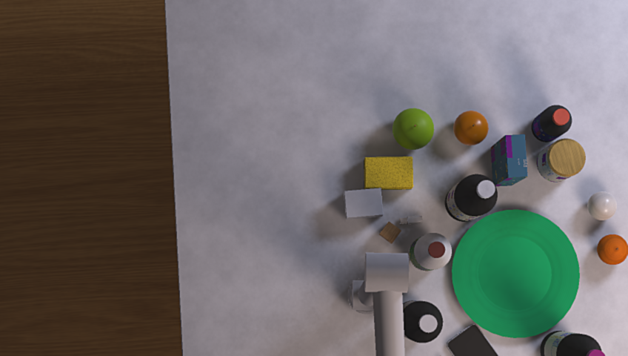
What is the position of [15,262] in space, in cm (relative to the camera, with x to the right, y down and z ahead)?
(-80.7, 22.9, 307.0)

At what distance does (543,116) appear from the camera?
2.180 m

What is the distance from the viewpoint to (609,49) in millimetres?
2302

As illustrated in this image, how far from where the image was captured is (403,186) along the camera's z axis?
2235mm

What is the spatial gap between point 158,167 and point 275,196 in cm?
89.8

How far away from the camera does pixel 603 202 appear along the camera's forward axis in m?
2.214

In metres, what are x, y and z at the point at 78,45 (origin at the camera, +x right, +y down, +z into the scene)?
(-0.649, -0.364, 3.131)

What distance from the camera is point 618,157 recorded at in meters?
2.279

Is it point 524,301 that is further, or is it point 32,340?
point 32,340

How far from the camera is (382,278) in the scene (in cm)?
160.1

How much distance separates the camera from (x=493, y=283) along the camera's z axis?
2.250 meters

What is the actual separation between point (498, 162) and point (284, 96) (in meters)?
0.445

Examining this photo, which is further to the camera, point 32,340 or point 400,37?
point 32,340

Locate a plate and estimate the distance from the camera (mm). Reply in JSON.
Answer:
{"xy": [515, 274], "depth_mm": 2252}

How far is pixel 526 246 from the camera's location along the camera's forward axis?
2.257 meters

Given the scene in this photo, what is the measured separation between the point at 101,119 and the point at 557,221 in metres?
1.381

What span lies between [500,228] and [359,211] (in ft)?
0.939

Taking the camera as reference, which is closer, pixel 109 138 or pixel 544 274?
pixel 544 274

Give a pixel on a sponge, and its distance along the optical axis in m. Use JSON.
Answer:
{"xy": [388, 173], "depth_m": 2.238}
